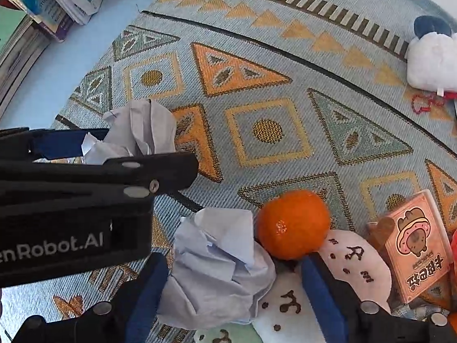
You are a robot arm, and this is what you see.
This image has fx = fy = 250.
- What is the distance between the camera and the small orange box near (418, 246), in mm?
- roughly 116 mm
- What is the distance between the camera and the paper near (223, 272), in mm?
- roughly 103 mm
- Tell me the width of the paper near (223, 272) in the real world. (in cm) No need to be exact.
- roughly 5 cm
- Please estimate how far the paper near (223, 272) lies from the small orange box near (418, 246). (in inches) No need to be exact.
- roughly 4 in
